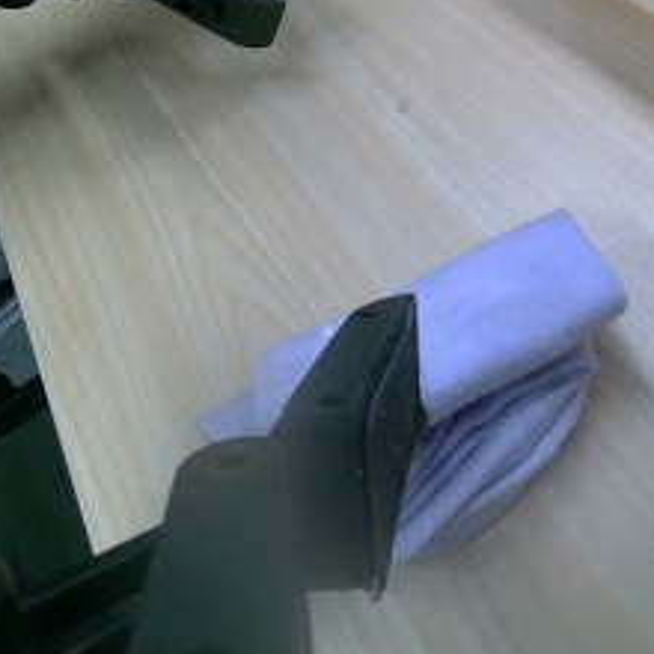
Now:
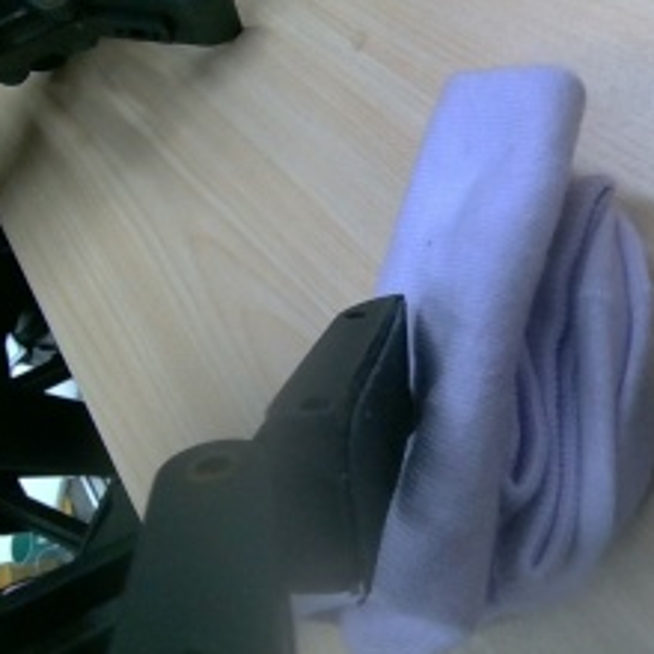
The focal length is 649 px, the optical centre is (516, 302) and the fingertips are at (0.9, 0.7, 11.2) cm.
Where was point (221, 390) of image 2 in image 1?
[193, 363]
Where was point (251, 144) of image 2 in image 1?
[278, 158]
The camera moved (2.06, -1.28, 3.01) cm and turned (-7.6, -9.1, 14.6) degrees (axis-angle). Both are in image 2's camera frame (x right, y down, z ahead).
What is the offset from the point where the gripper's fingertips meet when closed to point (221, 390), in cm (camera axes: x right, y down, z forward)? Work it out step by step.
In image 1: (193, 363)
Lens distortion: small
Corrected for the turn = (193, 363) rotated by (7.6, 9.1, -14.6) degrees = (328, 338)
Disparity in x = 328 − 221 = 107 px
Pixels from centre = 328 − 516 = -188 px
Depth = (focal length × move right − pixels from centre × move ahead) ÷ disparity = (649 × 2.06 − (-188) × 3.01) ÷ 107 = (1336.94 − (-565.88)) ÷ 107 = 1902.82 ÷ 107 = 17.8 cm
Right of the camera = (x − centre x) × depth ÷ focal length = (221 − 516) × 17.8 ÷ 649 = -8.1 cm
Down from the camera = (y − centre y) × depth ÷ focal length = (390 − 302) × 17.8 ÷ 649 = 2.4 cm
Offset = (right, down, depth) − fingertips = (-8.1, 2.4, 17.8) − (0.9, 0.7, 11.2) = (-9.0, 1.7, 6.6) cm
Between the fingers? no
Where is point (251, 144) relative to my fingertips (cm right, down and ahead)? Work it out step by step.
In image 1: (278, 158)
Lens distortion: small
Corrected for the turn = (278, 158) rotated by (7.6, 9.1, -14.6) degrees = (344, 127)
Disparity in x = 344 − 251 = 93 px
Pixels from centre = 344 − 516 = -172 px
Depth = (focal length × move right − pixels from centre × move ahead) ÷ disparity = (649 × 2.06 − (-172) × 3.01) ÷ 93 = (1336.94 − (-517.72)) ÷ 93 = 1854.66 ÷ 93 = 19.9 cm
Right of the camera = (x − centre x) × depth ÷ focal length = (251 − 516) × 19.9 ÷ 649 = -8.1 cm
Down from the camera = (y − centre y) × depth ÷ focal length = (144 − 302) × 19.9 ÷ 649 = -4.8 cm
Offset = (right, down, depth) − fingertips = (-8.1, -4.8, 19.9) − (0.9, 0.7, 11.2) = (-9.0, -5.5, 8.7) cm
Between the fingers? no
